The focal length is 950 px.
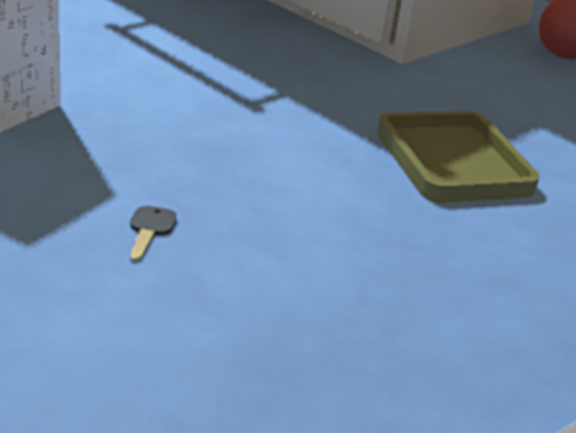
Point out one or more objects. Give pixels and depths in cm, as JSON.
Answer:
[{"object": "tray", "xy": [456, 156], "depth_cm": 68.9}, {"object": "key", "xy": [151, 227], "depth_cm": 56.8}]

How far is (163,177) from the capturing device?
625mm

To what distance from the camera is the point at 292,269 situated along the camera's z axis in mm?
553

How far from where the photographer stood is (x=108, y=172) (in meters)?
0.62

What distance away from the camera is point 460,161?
68.3 centimetres

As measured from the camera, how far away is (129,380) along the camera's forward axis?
461 mm
